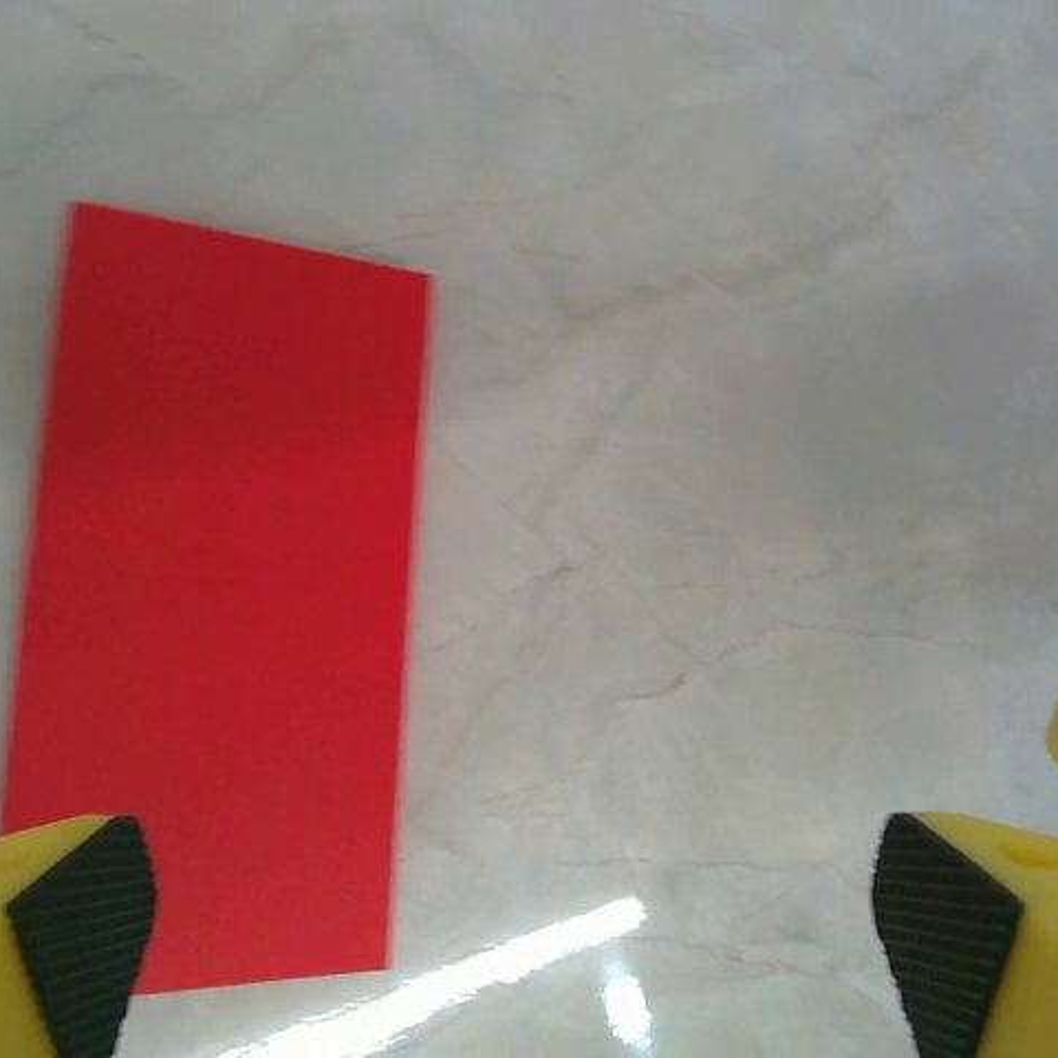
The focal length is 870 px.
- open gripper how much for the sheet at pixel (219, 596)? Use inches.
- About 4 inches.
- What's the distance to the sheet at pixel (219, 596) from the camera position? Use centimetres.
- About 23 centimetres.
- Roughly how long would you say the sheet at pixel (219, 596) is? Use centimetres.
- About 20 centimetres.
